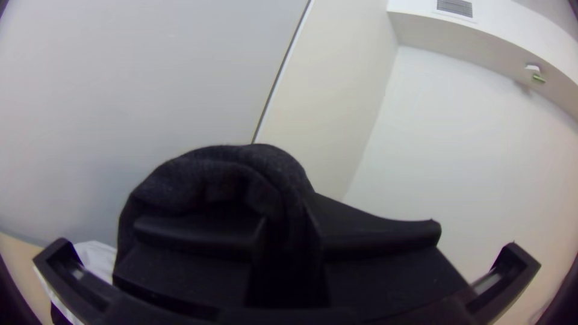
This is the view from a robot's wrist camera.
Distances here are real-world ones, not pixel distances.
- range point [117, 147] to point [312, 52]: 62.6 cm
- point [414, 170] distance to camera: 109.7 cm
- camera depth of point [453, 80]: 97.2 cm
